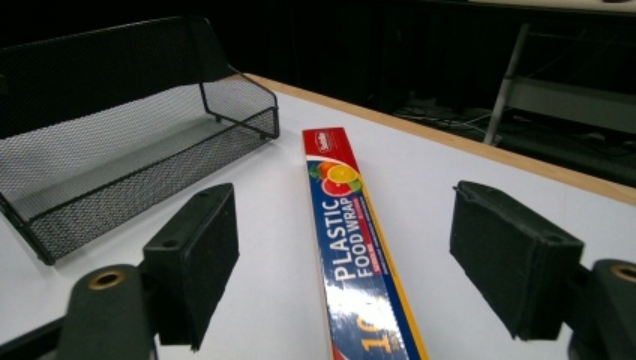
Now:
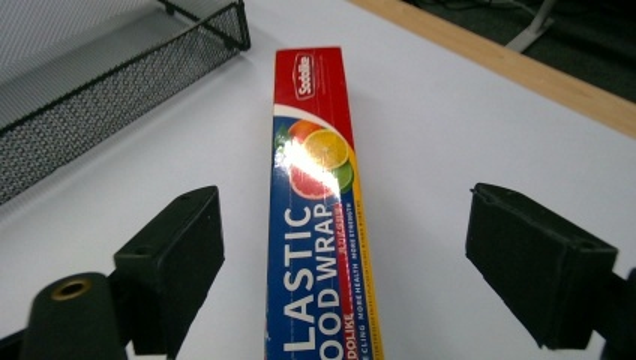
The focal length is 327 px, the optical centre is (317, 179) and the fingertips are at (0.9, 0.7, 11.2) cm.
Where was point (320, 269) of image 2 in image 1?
[349, 226]
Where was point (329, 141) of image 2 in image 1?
[343, 170]
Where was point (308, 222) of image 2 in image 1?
[337, 207]
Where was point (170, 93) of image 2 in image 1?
[220, 166]
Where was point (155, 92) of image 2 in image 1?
[208, 165]
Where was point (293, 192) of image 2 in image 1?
[325, 194]
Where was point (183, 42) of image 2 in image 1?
[228, 135]
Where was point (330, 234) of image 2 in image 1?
[352, 210]
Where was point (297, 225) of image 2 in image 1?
[331, 209]
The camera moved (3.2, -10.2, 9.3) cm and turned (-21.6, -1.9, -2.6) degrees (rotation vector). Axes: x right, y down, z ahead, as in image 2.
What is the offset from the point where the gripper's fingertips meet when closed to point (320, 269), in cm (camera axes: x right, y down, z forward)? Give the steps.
In image 1: (349, 226)
Lens distortion: small
Corrected for the turn = (349, 226) rotated by (21.6, 1.9, 2.6) degrees = (361, 103)
Disparity in y = 103 - 269 = -166 px
Pixels from centre = 103 - 179 = -76 px
Depth = (focal length * move down - pixels from centre * move ahead) / disparity = (327 * (-10.2) - (-76) * 9.3) / (-166) = (-3335.4 - (-706.8)) / (-166) = -2628.6 / (-166) = 15.8 cm
Right of the camera = (x - centre x) * depth / focal length = (320 - 317) * 15.8 / 327 = 0.1 cm
Down from the camera = (y - centre y) * depth / focal length = (269 - 179) * 15.8 / 327 = 4.3 cm
From the fingertips = (right, down, depth) - fingertips = (0.1, 4.3, 15.8) - (0.9, 0.7, 11.2) = (-0.8, 3.6, 4.6) cm
Would the fingertips close on that exact spot? no
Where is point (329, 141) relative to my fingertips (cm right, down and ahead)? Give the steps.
In image 1: (343, 170)
Lens distortion: small
Corrected for the turn = (343, 170) rotated by (21.6, 1.9, 2.6) degrees = (360, 40)
Disparity in y = 40 - 141 = -101 px
Pixels from centre = 40 - 179 = -139 px
Depth = (focal length * move down - pixels from centre * move ahead) / disparity = (327 * (-10.2) - (-139) * 9.3) / (-101) = (-3335.4 - (-1292.7)) / (-101) = -2042.7 / (-101) = 20.2 cm
Right of the camera = (x - centre x) * depth / focal length = (329 - 317) * 20.2 / 327 = 0.7 cm
Down from the camera = (y - centre y) * depth / focal length = (141 - 179) * 20.2 / 327 = -2.3 cm
From the fingertips = (right, down, depth) - fingertips = (0.7, -2.3, 20.2) - (0.9, 0.7, 11.2) = (-0.2, -3.0, 9.0) cm
Would the fingertips close on that exact spot? no
